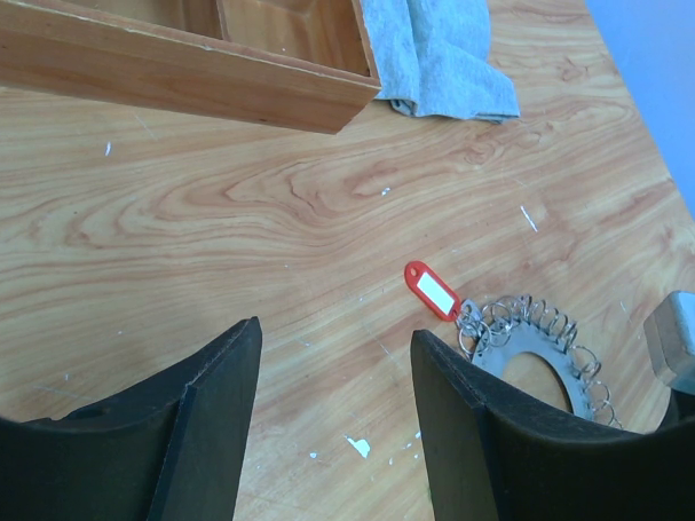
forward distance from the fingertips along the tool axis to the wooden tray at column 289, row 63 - 0.135 m
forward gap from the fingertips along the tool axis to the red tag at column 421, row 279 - 0.105 m
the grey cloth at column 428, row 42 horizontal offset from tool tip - Right 0.063 m
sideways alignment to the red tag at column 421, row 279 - Right 0.054 m
